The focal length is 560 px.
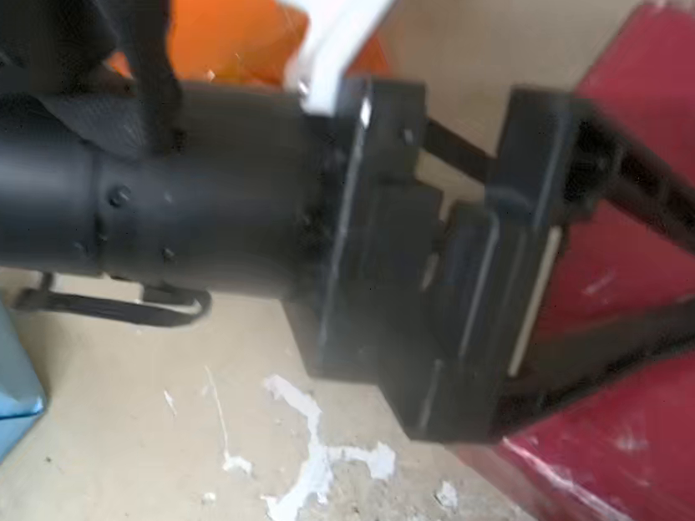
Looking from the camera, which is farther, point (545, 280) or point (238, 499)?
point (238, 499)

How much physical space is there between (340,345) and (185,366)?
18.4cm

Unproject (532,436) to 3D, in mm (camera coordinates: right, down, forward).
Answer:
(43, 41, 155)

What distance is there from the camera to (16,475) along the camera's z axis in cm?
29.7

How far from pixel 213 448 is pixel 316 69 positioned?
0.19 metres

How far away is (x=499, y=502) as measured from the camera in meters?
0.22

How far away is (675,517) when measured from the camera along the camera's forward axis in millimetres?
141

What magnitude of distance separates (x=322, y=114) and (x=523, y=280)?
61 millimetres

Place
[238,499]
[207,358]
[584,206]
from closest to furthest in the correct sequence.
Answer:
[584,206] → [238,499] → [207,358]

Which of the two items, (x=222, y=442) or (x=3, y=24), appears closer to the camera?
(x=3, y=24)

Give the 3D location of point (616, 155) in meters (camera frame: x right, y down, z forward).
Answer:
(0.045, -0.017, 0.118)

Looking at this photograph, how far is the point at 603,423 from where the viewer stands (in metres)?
0.15

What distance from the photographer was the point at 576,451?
151mm

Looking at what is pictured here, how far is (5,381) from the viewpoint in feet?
0.93

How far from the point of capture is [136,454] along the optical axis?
0.28 m

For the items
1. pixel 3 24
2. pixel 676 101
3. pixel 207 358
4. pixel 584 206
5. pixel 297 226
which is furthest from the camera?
pixel 207 358

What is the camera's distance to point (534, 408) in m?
0.13

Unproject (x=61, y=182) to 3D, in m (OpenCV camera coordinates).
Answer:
(-0.069, -0.018, 0.125)

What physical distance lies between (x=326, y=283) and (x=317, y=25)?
2.56 inches

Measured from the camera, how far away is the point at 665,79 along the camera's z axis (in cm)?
18.8

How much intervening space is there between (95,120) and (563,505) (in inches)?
5.62

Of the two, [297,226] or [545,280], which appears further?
[297,226]
